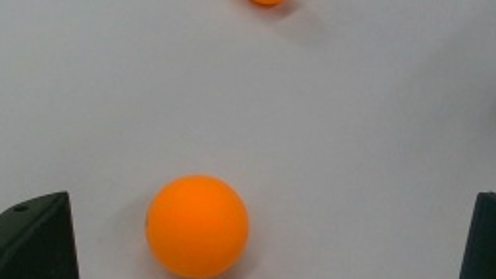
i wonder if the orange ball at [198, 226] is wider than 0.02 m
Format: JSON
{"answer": true}
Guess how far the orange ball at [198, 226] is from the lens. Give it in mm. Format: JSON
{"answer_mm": 149}
